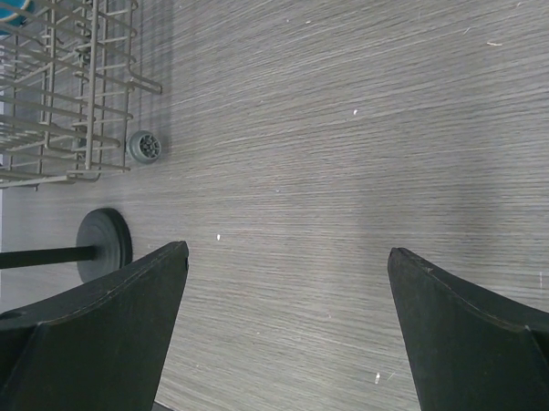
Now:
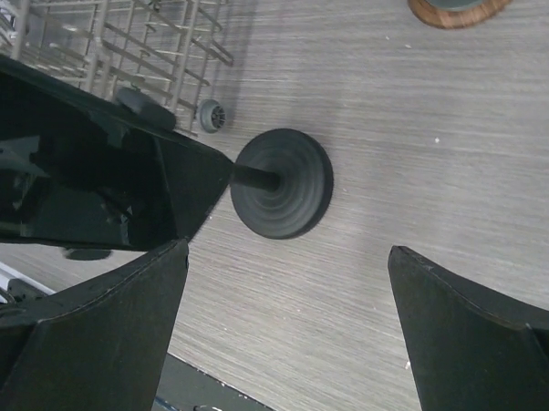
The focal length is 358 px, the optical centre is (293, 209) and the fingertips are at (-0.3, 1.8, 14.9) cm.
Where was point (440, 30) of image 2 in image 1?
out of view
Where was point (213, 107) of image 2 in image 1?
[142, 137]
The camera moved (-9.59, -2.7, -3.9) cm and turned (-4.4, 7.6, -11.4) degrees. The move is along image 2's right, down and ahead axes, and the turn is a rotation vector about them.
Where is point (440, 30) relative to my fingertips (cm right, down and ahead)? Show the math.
Match in image 1: out of view, so can't triangulate
Depth by eye ≈ 30.5 cm
Right of the camera ≈ 12.7 cm
Down from the camera ≈ -15.4 cm
Offset = (right, down, depth) − fingertips = (12.7, -15.4, 30.5) − (-0.3, 1.8, 14.9) = (13.0, -17.2, 15.6) cm
Between the fingers? no
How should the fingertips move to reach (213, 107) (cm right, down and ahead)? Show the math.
Match in image 1: (142, 137)
Lens distortion: small
With the camera's turn undone = (142, 137) rotated by (4.4, -7.6, 11.4) degrees = (101, 66)
Shift in x = 101 − 213 = -112 px
Pixels from centre = 101 − 293 = -192 px
Depth = (focal length × move right − pixels from centre × move ahead) ÷ shift = (358 × (-9.59) − (-192) × (-3.9)) ÷ (-112) = (-3433.22 − 748.8) ÷ (-112) = -4182.02 ÷ (-112) = 37.3 cm
Right of the camera = (x − centre x) × depth ÷ focal length = (213 − 293) × 37.3 ÷ 358 = -8.3 cm
Down from the camera = (y − centre y) × depth ÷ focal length = (107 − 209) × 37.3 ÷ 358 = -10.6 cm
Offset = (right, down, depth) − fingertips = (-8.3, -10.6, 37.3) − (-0.3, 1.8, 14.9) = (-8.0, -12.4, 22.4) cm
Between the fingers? no
